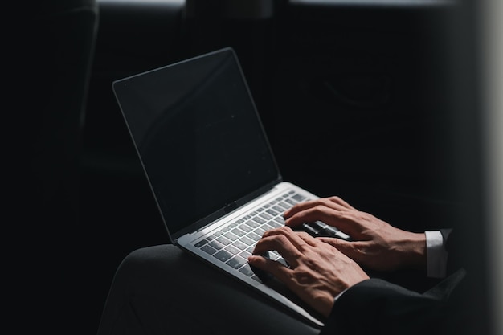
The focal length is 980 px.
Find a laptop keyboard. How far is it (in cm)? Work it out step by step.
Pixel: (252, 230)
Endpoints: (206, 251), (333, 227)
Size in pixels = √((333 − 206)² + (251 − 227)²) = 129 px
Actual size ≈ 15.8 cm
Distance from the camera = focal length × actual size / size in pixels = 980 × 15.8 / 129 = 120.0 cm
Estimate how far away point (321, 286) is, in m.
1.06
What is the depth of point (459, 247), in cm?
116.6
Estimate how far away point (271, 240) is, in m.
1.10
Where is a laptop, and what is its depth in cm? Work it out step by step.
Pixel: (211, 165)
Endpoints: (163, 67), (315, 324)
Size in pixels = √((315 − 163)² + (324 − 67)²) = 299 px
Actual size ≈ 37.6 cm
Distance from the camera = focal length × actual size / size in pixels = 980 × 37.6 / 299 = 123.2 cm
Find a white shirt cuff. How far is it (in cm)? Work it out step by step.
Pixel: (435, 255)
Endpoints: (433, 230), (437, 277)
Size in pixels = √((437 − 433)² + (277 − 230)²) = 47 px
Actual size ≈ 5.6 cm
Distance from the camera = focal length × actual size / size in pixels = 980 × 5.6 / 47 = 116.8 cm
